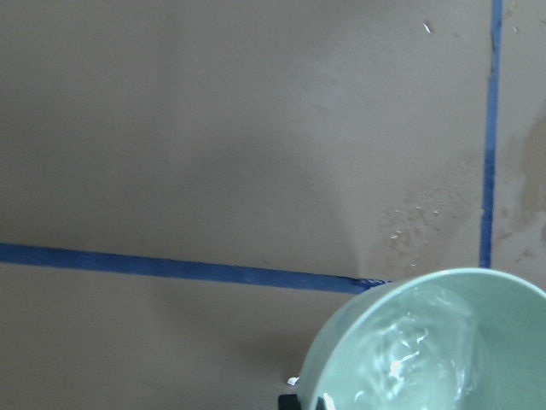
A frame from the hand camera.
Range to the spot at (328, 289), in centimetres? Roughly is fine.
around 24 cm
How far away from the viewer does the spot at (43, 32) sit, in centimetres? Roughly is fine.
around 21 cm
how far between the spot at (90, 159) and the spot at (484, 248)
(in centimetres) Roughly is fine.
around 26 cm
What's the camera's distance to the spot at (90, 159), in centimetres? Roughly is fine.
around 21 cm
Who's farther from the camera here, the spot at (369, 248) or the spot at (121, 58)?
the spot at (369, 248)
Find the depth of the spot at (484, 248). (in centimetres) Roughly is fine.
around 28 cm
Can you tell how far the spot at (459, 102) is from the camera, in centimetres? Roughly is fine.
around 28 cm
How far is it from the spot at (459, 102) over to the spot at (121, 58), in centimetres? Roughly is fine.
around 22 cm
